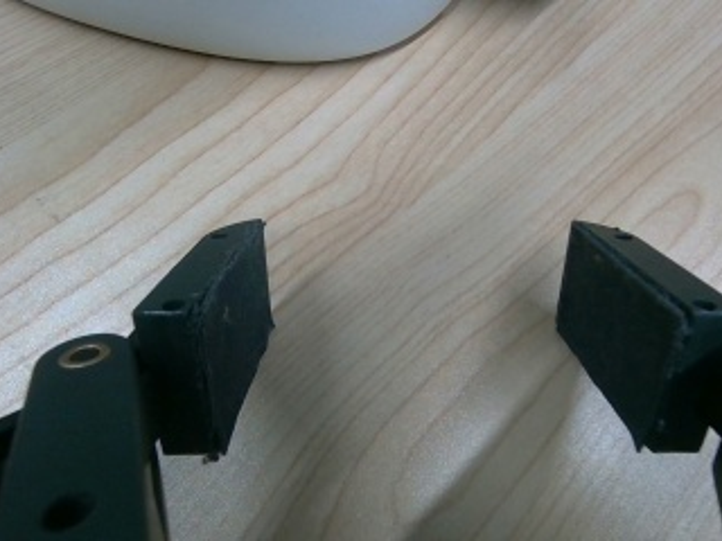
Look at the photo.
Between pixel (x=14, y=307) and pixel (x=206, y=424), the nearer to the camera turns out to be pixel (x=206, y=424).
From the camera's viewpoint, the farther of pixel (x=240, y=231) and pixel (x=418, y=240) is pixel (x=418, y=240).
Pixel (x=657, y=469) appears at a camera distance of 3.6 inches.
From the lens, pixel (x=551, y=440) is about 3.7 inches away.
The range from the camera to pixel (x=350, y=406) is 3.9 inches.
